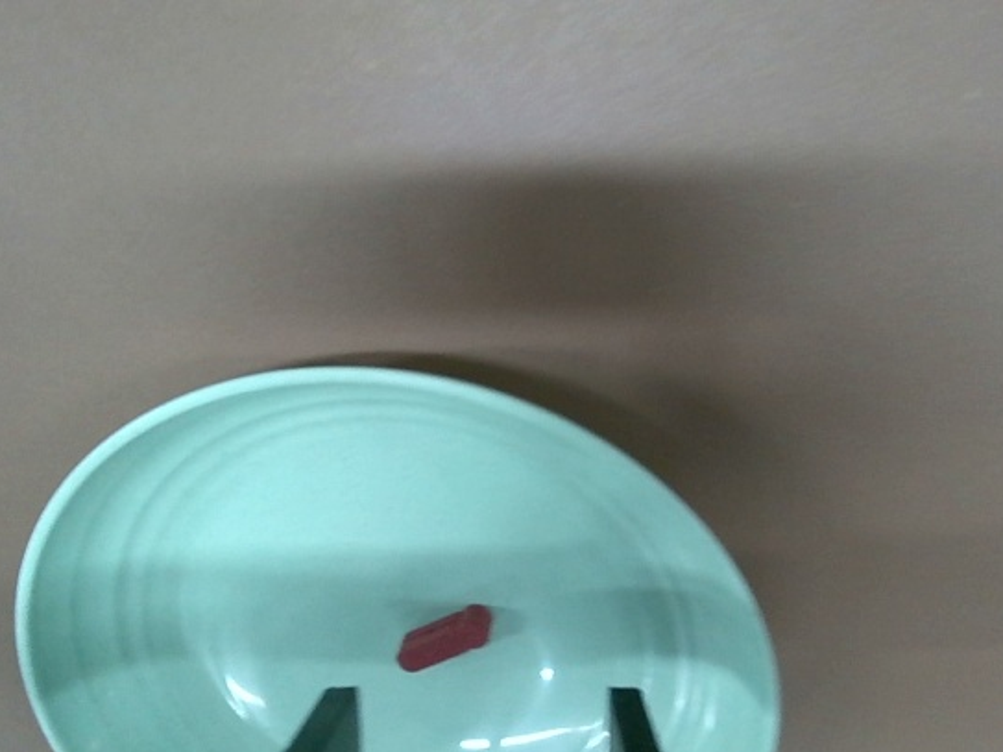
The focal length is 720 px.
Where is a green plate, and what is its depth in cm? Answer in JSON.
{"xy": [150, 534], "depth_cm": 18.4}
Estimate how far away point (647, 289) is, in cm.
16.1
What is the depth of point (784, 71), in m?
0.142
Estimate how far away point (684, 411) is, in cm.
17.3
